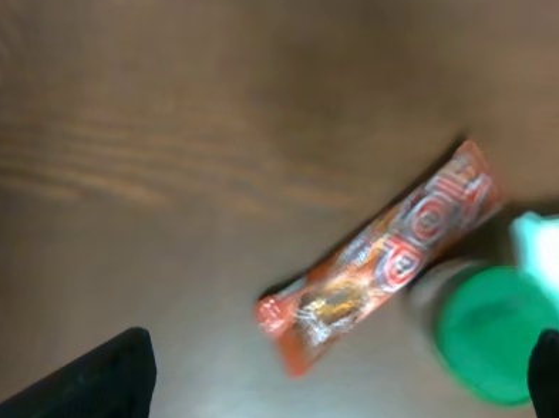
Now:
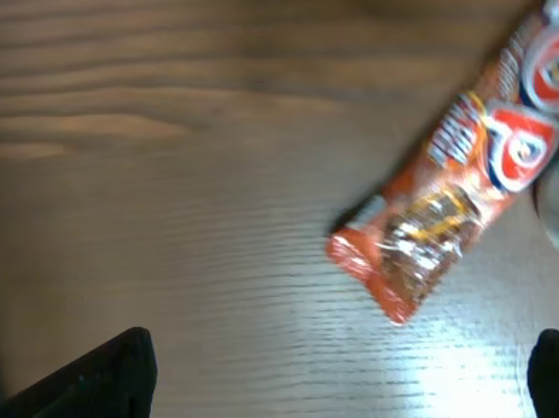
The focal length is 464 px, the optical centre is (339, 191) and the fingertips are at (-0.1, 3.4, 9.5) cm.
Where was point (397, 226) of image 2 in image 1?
[308, 303]
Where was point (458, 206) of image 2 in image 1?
[351, 296]
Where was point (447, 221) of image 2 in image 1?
[341, 305]
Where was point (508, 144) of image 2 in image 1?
[391, 259]
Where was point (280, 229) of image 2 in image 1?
[223, 289]
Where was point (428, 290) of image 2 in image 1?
[321, 354]
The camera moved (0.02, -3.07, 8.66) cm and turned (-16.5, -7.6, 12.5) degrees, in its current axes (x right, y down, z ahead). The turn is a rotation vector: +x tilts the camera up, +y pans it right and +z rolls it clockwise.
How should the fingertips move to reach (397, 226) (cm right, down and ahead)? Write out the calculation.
Match in image 1: (308, 303)
Lens distortion: small
Without the rotation = (308, 303) rotated by (16.5, 7.6, -12.5) degrees = (380, 165)
Shift in y = 165 - 226 = -61 px
Pixels from centre = 165 - 191 = -26 px
Depth = (focal length * move down - pixels from centre * move ahead) / shift = (464 * (-3.07) - (-26) * 8.66) / (-61) = (-1424.48 - (-225.16)) / (-61) = -1199.32 / (-61) = 19.7 cm
Right of the camera = (x - centre x) * depth / focal length = (397 - 339) * 19.7 / 464 = 2.5 cm
Down from the camera = (y - centre y) * depth / focal length = (226 - 191) * 19.7 / 464 = 1.5 cm
From the fingertips = (right, down, depth) - fingertips = (2.5, 1.5, 19.7) - (-0.1, 3.4, 9.5) = (2.6, -1.9, 10.2) cm
Between the fingers? no
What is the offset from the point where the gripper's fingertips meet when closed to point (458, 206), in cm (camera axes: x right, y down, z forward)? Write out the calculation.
Match in image 1: (351, 296)
Lens distortion: small
Without the rotation = (351, 296) rotated by (16.5, 7.6, -12.5) degrees = (420, 150)
Shift in y = 150 - 206 = -56 px
Pixels from centre = 150 - 191 = -41 px
Depth = (focal length * move down - pixels from centre * move ahead) / shift = (464 * (-3.07) - (-41) * 8.66) / (-56) = (-1424.48 - (-355.06)) / (-56) = -1069.42 / (-56) = 19.1 cm
Right of the camera = (x - centre x) * depth / focal length = (458 - 339) * 19.1 / 464 = 4.9 cm
Down from the camera = (y - centre y) * depth / focal length = (206 - 191) * 19.1 / 464 = 0.6 cm
From the fingertips = (right, down, depth) - fingertips = (4.9, 0.6, 19.1) - (-0.1, 3.4, 9.5) = (5.0, -2.8, 9.6) cm
Between the fingers? no
